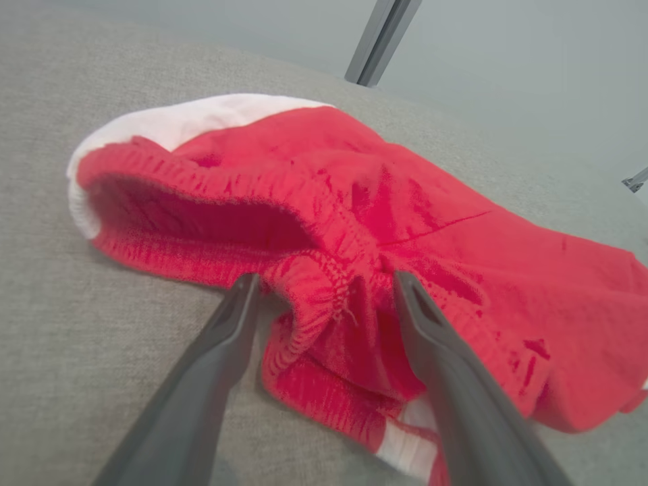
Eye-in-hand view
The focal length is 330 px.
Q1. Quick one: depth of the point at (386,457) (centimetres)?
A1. 10.5 centimetres

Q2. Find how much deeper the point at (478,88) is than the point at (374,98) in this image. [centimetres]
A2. 36.6 centimetres

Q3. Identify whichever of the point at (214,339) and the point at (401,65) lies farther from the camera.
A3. the point at (401,65)

